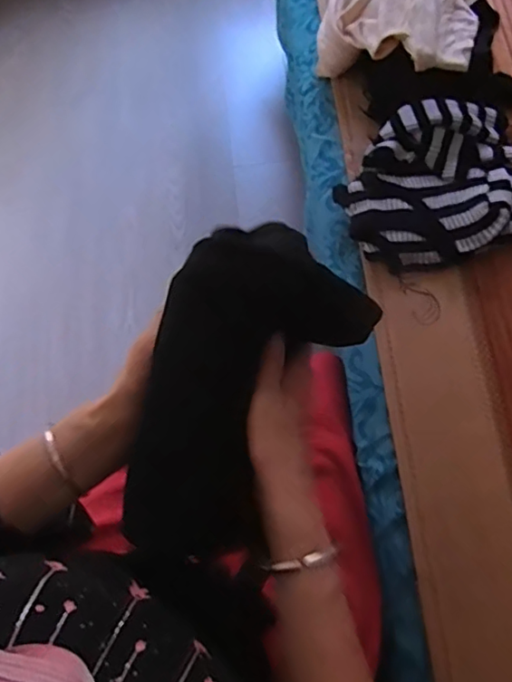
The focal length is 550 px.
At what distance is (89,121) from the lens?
1489 millimetres

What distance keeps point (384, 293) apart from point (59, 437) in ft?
1.344

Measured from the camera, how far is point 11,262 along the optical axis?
145.3 cm

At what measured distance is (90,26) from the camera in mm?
1506

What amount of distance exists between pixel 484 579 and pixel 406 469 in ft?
0.419

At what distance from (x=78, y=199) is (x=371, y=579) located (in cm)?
125.8

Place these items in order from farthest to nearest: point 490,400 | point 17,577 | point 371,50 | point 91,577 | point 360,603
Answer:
point 371,50
point 490,400
point 360,603
point 91,577
point 17,577

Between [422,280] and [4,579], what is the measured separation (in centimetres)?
52.7

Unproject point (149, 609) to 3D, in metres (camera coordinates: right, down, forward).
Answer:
(-0.063, 0.158, 0.334)

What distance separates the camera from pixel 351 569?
1.829ft

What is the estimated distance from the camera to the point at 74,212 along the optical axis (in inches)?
58.57

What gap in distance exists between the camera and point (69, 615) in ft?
0.946

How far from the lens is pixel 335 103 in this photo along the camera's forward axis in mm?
753

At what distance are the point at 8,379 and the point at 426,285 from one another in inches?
42.74

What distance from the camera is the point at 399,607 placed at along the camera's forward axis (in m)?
0.569

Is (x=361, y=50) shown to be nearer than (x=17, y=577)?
No

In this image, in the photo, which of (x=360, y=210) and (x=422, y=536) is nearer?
(x=422, y=536)

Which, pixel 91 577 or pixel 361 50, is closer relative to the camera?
pixel 91 577

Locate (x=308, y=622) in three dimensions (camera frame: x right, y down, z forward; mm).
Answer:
(33, 173, 343)

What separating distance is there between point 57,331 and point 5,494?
1.065 metres

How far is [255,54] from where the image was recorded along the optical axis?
140.4 cm

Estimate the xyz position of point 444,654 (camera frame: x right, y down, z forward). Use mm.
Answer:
(186, 308, 543)

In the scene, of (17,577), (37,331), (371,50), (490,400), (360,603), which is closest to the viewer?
(17,577)
